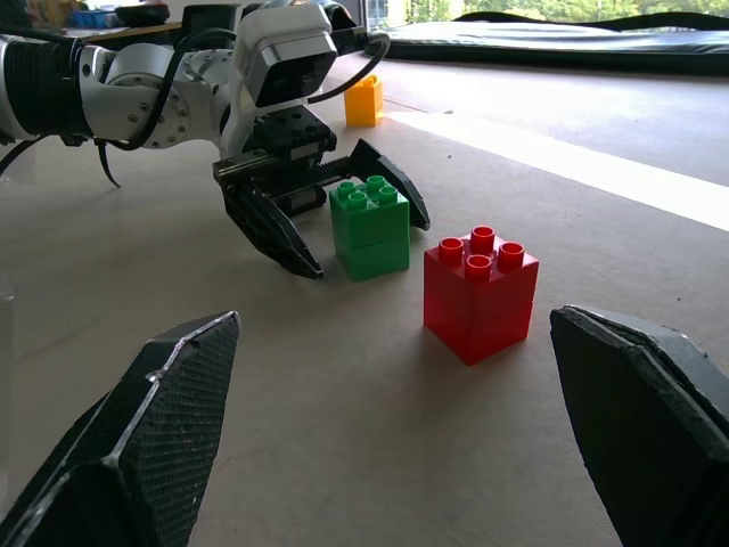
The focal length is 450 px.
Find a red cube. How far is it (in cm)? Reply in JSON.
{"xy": [480, 276], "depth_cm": 15.9}
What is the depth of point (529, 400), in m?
0.156
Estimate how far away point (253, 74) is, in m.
0.233
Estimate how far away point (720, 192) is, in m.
0.269
